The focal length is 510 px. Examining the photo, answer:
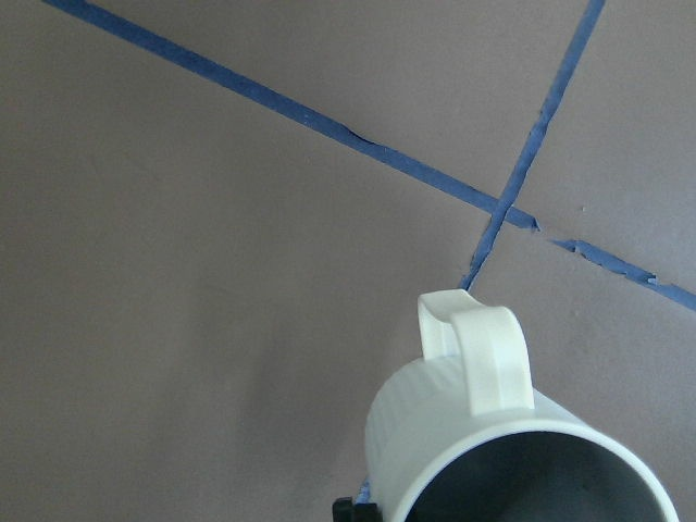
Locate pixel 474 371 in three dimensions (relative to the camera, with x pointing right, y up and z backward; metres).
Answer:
(0.037, -0.031, -0.147)

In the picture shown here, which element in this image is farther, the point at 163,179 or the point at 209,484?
the point at 209,484

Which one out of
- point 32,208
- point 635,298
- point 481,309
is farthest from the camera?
point 635,298

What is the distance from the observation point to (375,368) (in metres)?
0.325

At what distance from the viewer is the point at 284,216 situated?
301 millimetres

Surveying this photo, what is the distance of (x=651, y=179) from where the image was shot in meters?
0.332

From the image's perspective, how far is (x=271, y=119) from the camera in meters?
0.290

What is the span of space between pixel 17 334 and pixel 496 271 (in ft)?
0.949

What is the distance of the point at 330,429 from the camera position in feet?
1.074

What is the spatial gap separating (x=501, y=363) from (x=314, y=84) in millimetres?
205

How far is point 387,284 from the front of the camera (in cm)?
31.7

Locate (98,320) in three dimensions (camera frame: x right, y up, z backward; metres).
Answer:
(-0.146, -0.033, -0.295)

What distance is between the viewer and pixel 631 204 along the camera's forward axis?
0.332 metres

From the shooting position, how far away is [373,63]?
293 mm

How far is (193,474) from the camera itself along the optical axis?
1.045ft

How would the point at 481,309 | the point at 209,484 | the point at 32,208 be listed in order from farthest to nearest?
1. the point at 209,484
2. the point at 32,208
3. the point at 481,309

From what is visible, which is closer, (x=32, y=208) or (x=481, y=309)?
(x=481, y=309)

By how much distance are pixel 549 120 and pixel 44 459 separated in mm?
371

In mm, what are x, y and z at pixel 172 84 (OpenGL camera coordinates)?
(-97, 99, -279)

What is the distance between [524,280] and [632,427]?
14.3 cm

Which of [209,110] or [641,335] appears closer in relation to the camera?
[209,110]

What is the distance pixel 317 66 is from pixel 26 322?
221 mm

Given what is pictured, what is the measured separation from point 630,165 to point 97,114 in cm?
32.5
